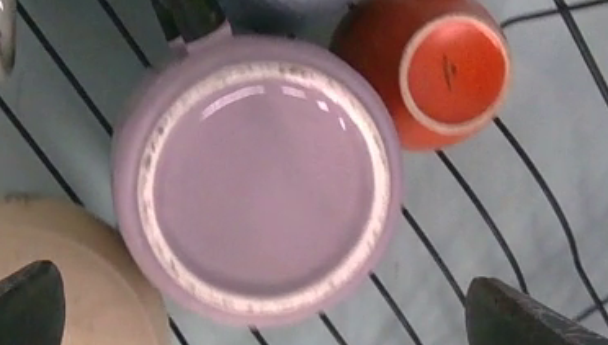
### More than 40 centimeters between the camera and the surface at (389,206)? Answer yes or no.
No

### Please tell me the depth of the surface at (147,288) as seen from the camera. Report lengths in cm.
21.5 centimeters

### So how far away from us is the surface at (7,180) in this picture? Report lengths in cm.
27.6 centimeters

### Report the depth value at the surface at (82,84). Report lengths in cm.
27.5 centimeters

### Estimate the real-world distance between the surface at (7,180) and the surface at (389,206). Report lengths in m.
0.161 meters

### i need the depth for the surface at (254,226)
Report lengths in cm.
19.6 centimeters

